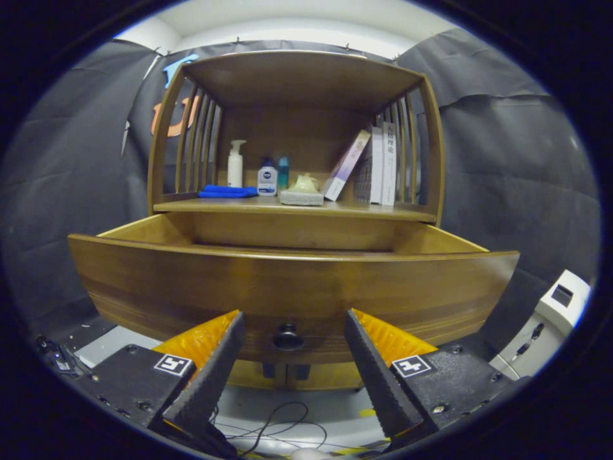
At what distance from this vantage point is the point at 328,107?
574 mm

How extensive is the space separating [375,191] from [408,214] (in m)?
0.19

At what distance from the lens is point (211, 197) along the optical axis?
0.48 meters

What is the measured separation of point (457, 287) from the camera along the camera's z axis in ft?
0.50

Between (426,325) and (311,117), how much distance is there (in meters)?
0.70

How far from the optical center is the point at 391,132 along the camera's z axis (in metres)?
0.47

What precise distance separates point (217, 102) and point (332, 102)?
0.38m

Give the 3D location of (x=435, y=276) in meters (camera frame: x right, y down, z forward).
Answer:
(0.112, 0.046, 0.147)

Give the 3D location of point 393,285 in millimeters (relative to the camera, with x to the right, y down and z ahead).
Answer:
(68, 49, 146)

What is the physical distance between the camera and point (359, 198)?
1.977 feet

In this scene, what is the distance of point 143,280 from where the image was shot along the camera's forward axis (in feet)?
0.44

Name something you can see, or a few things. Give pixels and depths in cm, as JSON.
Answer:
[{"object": "sponge", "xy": [302, 190], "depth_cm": 34.2}, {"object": "white pump bottle", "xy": [235, 164], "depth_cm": 54.6}, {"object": "small white bottle", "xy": [267, 178], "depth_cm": 60.4}, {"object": "blue cloth", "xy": [228, 191], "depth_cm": 50.3}]

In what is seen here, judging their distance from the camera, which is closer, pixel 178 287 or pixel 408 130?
pixel 178 287

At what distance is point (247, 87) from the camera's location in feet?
1.38

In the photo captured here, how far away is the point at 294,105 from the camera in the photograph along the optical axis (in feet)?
1.86

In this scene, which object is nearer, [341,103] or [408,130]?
[408,130]

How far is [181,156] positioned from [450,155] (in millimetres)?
1100

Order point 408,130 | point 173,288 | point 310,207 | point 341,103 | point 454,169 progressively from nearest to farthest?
1. point 173,288
2. point 310,207
3. point 408,130
4. point 341,103
5. point 454,169
